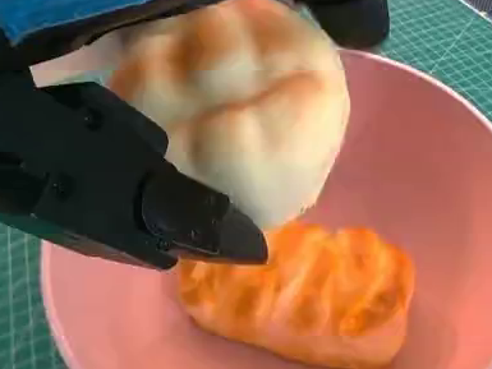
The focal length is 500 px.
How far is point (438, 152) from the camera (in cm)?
25.1
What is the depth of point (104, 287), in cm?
20.0
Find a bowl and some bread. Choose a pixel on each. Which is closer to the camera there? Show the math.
Bowl: at (426, 174), depth ~ 25.8 cm
Bread: at (327, 303), depth ~ 20.4 cm
Depths: 20.4 < 25.8
Closer: bread
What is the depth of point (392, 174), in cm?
27.2
